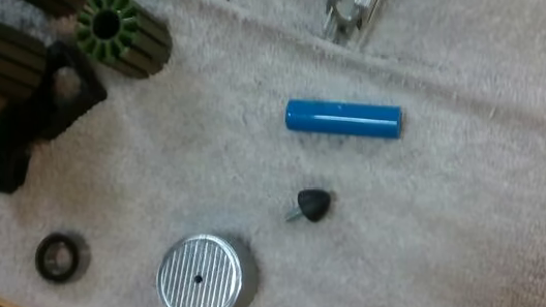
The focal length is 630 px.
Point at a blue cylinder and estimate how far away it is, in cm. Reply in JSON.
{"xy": [366, 120], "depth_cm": 34.9}
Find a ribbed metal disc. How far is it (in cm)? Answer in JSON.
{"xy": [199, 279], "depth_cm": 34.4}
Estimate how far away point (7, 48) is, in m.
0.359
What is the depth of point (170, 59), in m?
0.389
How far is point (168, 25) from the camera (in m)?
0.391
